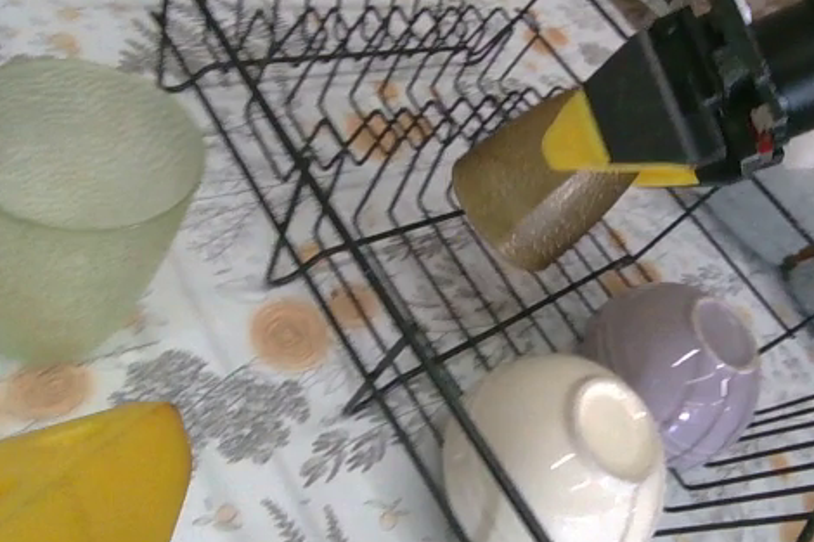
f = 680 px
- To get the pale-green cup located at (x=77, y=161) onto the lilac bowl located at (x=678, y=343), is the required image direction down or up? Answer in JSON.
- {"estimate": "down"}
- In the picture, would the amber-brown cup located at (x=530, y=210) be moved right or left to get to the lilac bowl located at (x=678, y=343)? Answer in JSON.
- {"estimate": "right"}
- Where the amber-brown cup located at (x=530, y=210) is the reference, is the pale-green cup located at (x=77, y=161) right or left of it in the photo? Answer in JSON.
- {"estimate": "left"}
- With respect to the lilac bowl located at (x=678, y=343), does the amber-brown cup located at (x=530, y=210) appear down or up in the frame? Answer in JSON.
- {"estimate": "up"}
- What is the depth of the lilac bowl located at (x=678, y=343) relative to the pale-green cup located at (x=77, y=161), as seen from the camera: closer or farther? Answer in JSON.
- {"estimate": "farther"}
